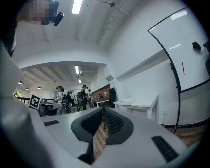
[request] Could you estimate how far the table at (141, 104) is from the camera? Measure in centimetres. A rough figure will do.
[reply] 55 centimetres.
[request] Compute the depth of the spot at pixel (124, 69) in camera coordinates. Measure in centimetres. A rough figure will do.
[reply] 135 centimetres.
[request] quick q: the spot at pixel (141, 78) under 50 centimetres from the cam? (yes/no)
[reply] No.
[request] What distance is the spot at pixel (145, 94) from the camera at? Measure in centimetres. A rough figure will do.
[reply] 97 centimetres.
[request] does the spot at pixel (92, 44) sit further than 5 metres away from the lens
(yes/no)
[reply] No.
